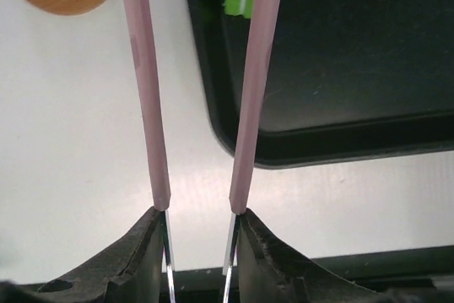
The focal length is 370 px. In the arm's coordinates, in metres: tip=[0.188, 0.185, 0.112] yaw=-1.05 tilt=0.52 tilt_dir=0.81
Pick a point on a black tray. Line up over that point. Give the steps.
Black tray: at (413, 70)
Where the gripper would land: (224, 144)
Error right in the image ≈ 0.110 m
Error up in the image ≈ 0.047 m
Image right, in the arm's axes = (cos(yaw), sin(yaw)) = (cos(-1.05), sin(-1.05)) = (0.498, -0.867)
Image up, in the arm's axes = (-sin(yaw), cos(yaw)) = (0.867, 0.498)
Move = error right × image right + error up × image up = 0.110 × (0.498, -0.867) + 0.047 × (0.867, 0.498) = (0.096, -0.072) m
New position = tip + move = (0.188, 0.185) + (0.096, -0.072) = (0.284, 0.113) m
Distance to move = √(0.096² + (-0.072)²) = 0.120 m
Lined up to begin with (within 0.02 m)? 0.120 ≥ 0.02, so no
